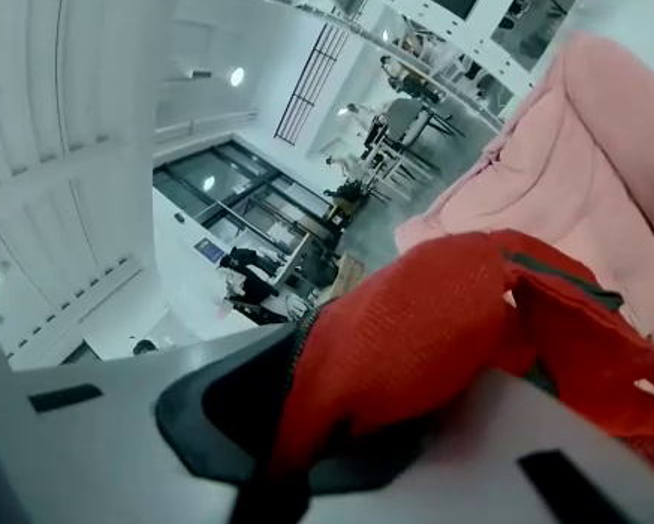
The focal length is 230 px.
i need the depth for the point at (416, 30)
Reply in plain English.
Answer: The camera sees the point at (416, 30) at a depth of 45.4 centimeters.
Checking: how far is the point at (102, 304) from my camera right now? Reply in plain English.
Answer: Looking through the camera, the point at (102, 304) is about 200.6 centimeters away.
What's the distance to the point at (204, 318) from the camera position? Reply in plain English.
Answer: Looking through the camera, the point at (204, 318) is about 257.1 centimeters away.
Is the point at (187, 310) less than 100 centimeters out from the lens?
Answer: no
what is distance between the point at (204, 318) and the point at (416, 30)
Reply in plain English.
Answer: The actual distance between the point at (204, 318) and the point at (416, 30) is close to 310.9 centimeters.
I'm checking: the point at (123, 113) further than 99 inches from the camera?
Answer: no
